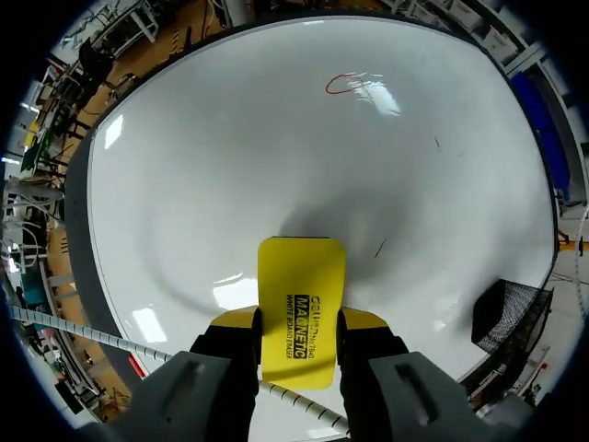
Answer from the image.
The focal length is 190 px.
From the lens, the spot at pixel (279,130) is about 15 centimetres away.
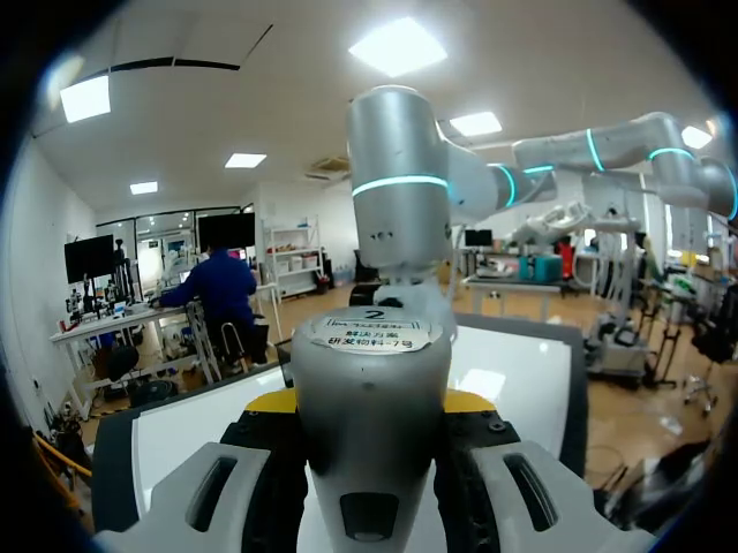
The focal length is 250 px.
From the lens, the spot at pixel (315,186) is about 522 centimetres away.
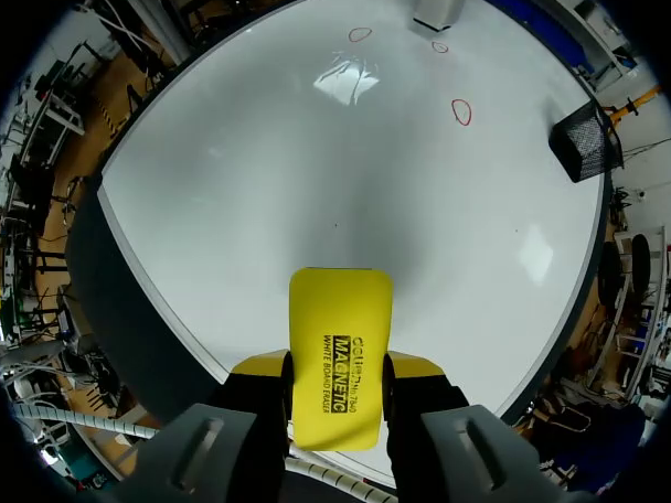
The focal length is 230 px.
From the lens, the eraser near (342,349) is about 10 centimetres away.
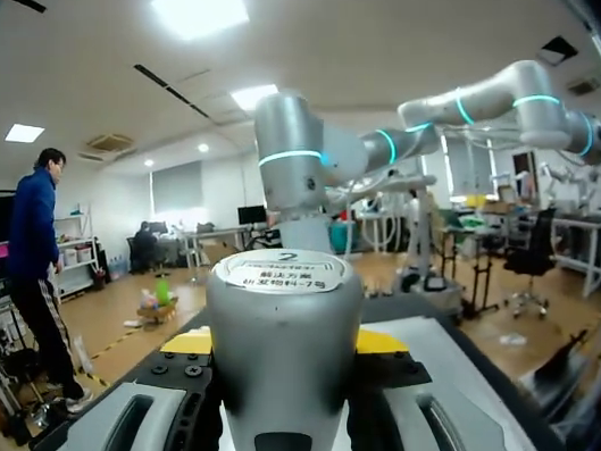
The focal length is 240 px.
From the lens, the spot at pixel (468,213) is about 374 centimetres away.
